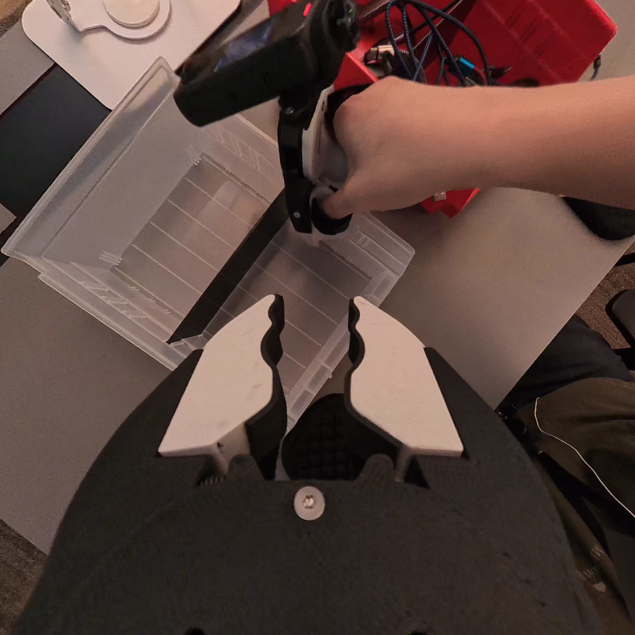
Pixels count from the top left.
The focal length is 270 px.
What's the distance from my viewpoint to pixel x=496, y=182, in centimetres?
15.3
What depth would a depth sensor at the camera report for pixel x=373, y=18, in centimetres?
32.6
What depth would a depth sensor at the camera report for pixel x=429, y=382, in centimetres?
8.0
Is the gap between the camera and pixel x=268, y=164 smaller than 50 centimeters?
yes
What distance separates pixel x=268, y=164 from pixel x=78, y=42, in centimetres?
27.6
